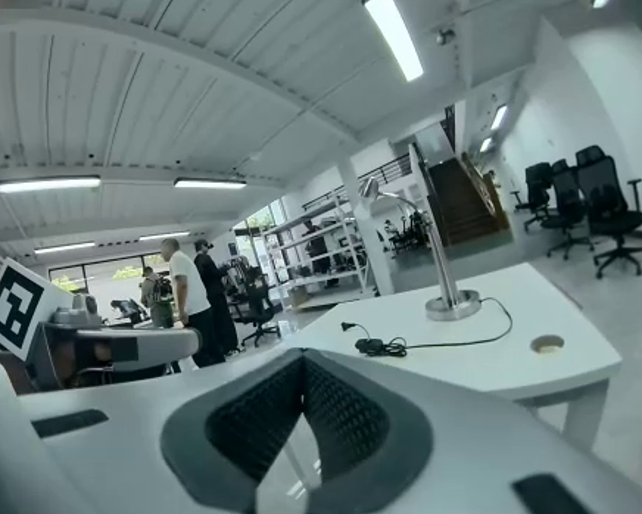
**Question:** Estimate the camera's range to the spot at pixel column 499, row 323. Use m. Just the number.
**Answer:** 0.412

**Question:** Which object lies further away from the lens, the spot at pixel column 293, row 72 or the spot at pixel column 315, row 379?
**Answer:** spot at pixel column 293, row 72

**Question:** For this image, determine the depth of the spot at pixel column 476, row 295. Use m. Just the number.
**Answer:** 0.538

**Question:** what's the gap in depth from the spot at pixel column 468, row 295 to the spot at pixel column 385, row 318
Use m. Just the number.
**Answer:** 0.151

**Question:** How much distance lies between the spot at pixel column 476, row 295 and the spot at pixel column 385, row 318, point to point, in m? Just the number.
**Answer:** 0.286

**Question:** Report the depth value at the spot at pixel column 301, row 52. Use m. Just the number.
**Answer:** 1.676

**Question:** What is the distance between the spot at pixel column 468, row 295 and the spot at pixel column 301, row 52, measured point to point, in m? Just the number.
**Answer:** 2.450

